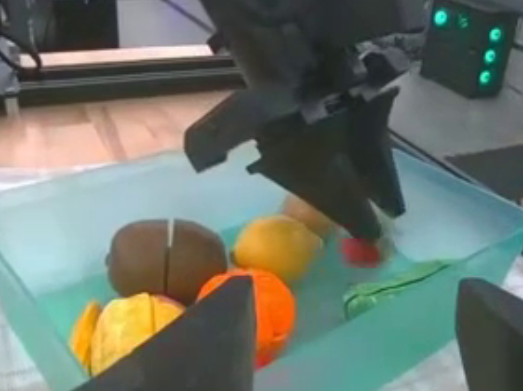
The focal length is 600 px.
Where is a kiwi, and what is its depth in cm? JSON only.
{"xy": [166, 259], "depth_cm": 32.1}
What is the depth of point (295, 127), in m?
0.319
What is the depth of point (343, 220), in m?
0.346
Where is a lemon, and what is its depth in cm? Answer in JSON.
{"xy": [276, 246], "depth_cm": 35.2}
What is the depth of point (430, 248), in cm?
40.5
